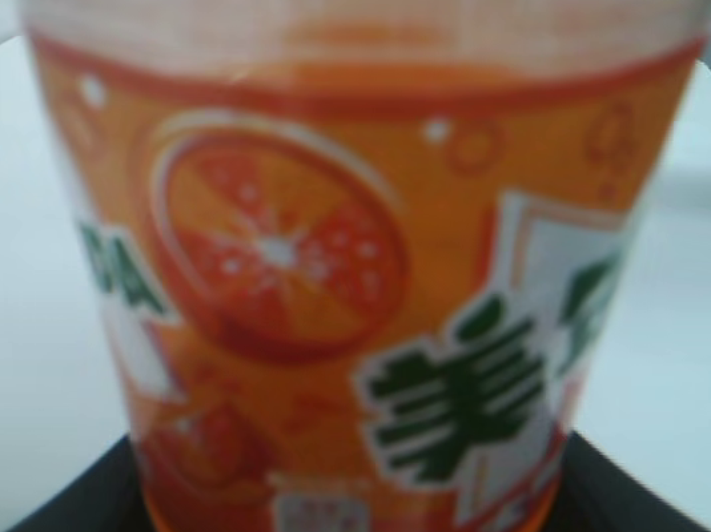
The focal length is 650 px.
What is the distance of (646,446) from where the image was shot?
0.221 metres

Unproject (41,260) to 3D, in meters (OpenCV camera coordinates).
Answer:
(-0.134, -0.003, 0.278)

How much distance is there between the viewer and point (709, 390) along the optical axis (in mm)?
242

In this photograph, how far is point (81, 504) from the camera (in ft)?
0.272

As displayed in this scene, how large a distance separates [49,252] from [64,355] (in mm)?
66

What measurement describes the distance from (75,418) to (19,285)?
7.8 centimetres

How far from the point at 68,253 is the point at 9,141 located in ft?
0.363

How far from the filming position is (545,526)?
9.1 cm

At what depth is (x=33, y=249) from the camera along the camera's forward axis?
0.283 m

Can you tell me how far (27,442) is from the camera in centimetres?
20.7

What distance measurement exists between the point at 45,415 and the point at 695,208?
12.17 inches

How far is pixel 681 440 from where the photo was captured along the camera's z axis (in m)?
0.224

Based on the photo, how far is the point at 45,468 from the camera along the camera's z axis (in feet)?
0.656

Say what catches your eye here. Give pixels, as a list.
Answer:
- label (346, 298)

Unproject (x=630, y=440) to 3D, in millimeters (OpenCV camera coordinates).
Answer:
(91, 58, 223)
